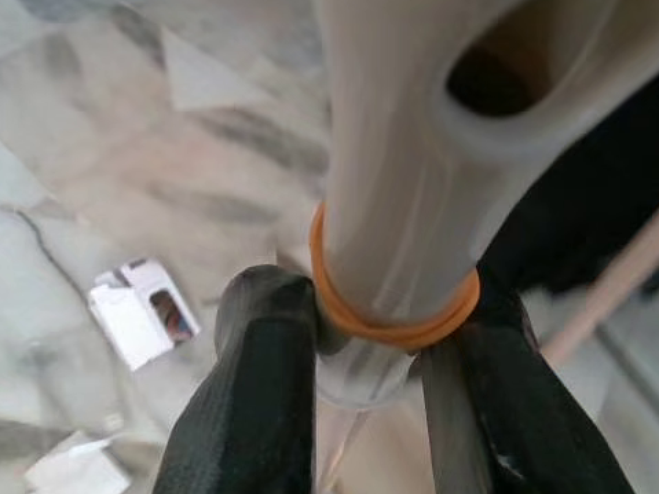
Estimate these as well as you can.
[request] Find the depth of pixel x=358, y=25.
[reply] around 7.0 cm
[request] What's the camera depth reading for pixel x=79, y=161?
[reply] around 97.5 cm
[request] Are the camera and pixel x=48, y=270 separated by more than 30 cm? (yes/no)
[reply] yes
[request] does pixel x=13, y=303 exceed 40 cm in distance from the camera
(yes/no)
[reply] yes
